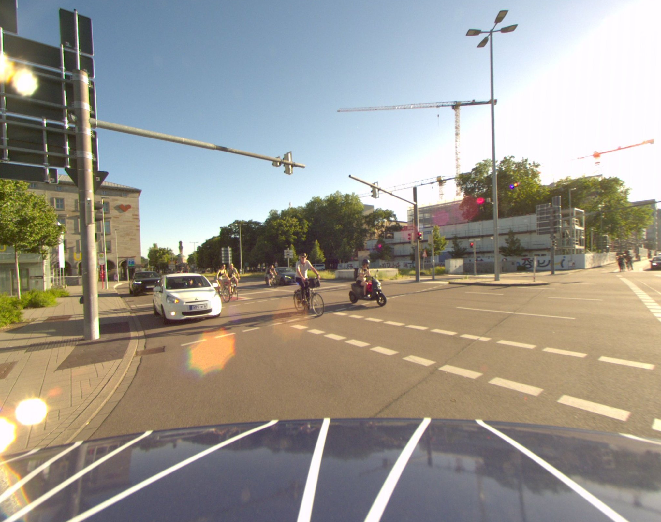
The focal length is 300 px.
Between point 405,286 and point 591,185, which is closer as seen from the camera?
point 405,286

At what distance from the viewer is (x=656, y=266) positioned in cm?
2955

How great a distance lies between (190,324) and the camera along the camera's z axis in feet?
29.7

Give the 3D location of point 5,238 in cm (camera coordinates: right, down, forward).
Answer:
(-1486, -100, 1343)

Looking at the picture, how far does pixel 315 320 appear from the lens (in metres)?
8.84

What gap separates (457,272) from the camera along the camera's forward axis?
3324 cm

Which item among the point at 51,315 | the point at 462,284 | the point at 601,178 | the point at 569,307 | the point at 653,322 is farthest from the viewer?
the point at 601,178

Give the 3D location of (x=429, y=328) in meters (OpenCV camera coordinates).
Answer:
(2.38, 1.64, 7.18)

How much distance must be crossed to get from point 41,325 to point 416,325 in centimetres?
1180

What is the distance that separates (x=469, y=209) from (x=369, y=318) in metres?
68.6

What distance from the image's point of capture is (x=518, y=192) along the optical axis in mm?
59453

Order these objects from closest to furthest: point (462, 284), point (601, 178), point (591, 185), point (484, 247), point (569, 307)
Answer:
point (569, 307), point (462, 284), point (484, 247), point (591, 185), point (601, 178)

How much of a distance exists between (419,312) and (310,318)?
3406 millimetres

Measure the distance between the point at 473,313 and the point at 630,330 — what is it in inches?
128

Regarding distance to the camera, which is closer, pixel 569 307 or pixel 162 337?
pixel 162 337

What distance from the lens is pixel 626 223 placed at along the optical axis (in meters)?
58.2

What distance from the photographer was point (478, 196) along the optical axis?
6102 centimetres

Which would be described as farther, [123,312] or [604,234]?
[604,234]

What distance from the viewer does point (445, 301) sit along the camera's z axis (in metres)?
11.3

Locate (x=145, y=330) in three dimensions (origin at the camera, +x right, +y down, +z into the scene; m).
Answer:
(-5.37, 2.04, 8.49)

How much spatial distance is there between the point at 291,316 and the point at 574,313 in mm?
8053

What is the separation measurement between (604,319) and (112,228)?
3060 inches

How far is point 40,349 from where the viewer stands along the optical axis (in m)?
6.60
